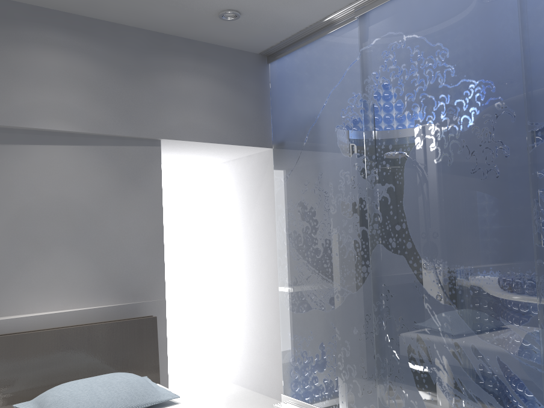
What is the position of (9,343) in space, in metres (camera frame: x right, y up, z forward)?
(-1.42, -0.75, 2.87)

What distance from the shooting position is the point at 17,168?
3166 millimetres

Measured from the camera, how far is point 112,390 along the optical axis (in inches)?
106

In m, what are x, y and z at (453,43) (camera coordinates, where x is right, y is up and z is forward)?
(0.96, 0.85, 2.85)

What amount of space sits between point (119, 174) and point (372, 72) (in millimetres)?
1755

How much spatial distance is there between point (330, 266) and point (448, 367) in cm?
107

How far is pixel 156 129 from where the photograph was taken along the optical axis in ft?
12.0

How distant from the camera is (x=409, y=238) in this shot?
3.08 meters

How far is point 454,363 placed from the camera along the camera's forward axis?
2.83 m

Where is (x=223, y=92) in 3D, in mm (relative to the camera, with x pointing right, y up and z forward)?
(-364, 838, 4022)

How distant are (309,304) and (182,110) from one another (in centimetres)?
167

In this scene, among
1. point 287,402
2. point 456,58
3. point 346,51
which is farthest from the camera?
point 287,402

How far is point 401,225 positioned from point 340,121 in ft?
2.89

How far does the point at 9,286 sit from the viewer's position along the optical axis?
10.1ft

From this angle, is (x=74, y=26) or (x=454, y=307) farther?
(x=74, y=26)

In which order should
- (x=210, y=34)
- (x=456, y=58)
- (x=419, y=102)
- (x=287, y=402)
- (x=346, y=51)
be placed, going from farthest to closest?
1. (x=287, y=402)
2. (x=210, y=34)
3. (x=346, y=51)
4. (x=419, y=102)
5. (x=456, y=58)

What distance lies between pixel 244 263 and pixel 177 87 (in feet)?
5.36

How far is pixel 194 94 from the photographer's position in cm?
387

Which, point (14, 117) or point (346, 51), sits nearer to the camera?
point (14, 117)

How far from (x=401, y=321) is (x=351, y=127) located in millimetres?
1277

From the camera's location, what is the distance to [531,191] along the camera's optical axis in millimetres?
2473

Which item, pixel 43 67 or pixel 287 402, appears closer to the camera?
pixel 43 67

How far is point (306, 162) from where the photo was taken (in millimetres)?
3896
